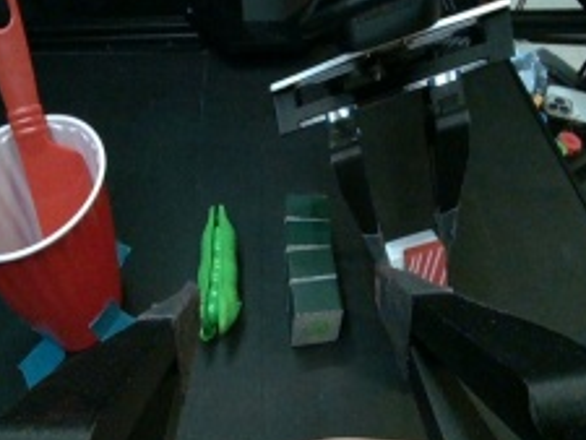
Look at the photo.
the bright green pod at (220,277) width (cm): 3
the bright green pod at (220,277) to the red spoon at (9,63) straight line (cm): 18
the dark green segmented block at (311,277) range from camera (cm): 31
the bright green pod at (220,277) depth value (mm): 321
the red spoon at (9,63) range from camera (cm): 27
